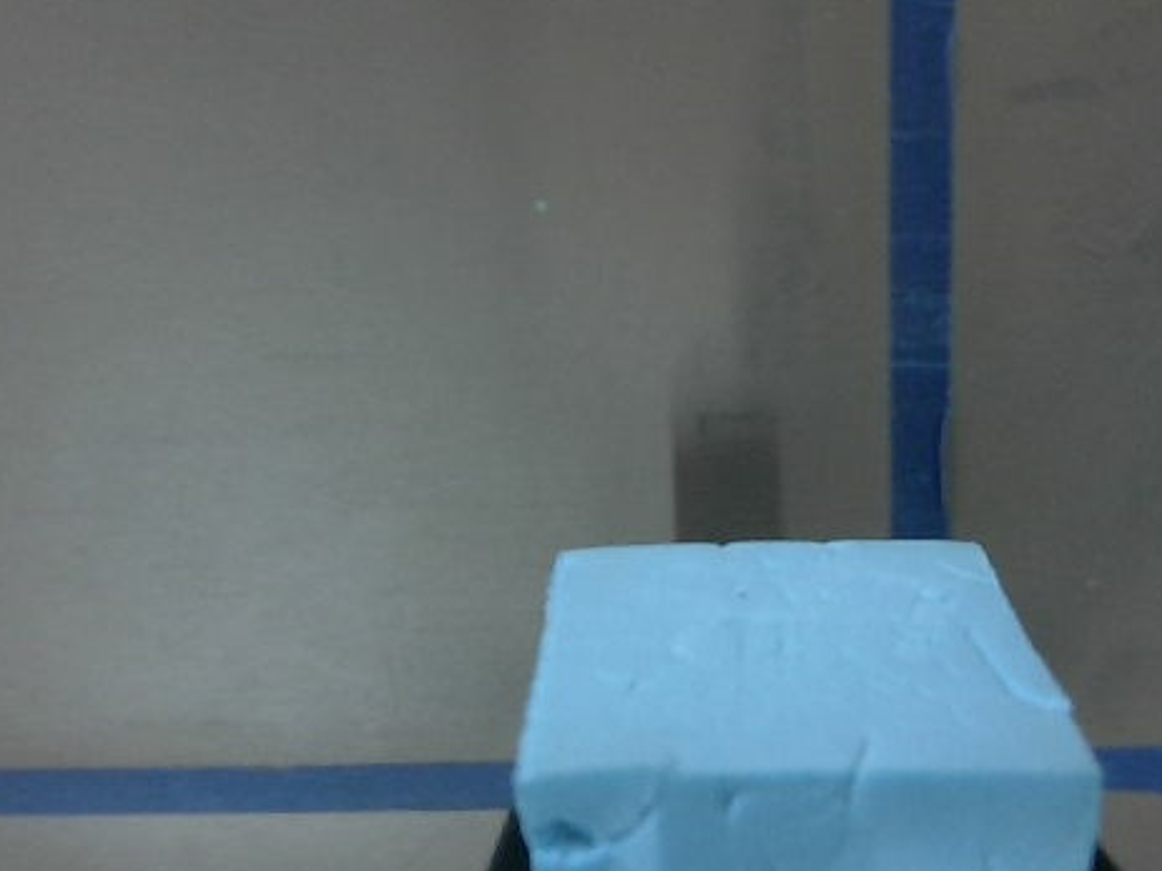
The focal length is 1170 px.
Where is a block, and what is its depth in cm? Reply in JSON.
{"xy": [809, 786], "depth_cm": 11.7}
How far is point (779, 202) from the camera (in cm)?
18.6
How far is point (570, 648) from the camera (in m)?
0.138
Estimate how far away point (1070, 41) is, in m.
0.179
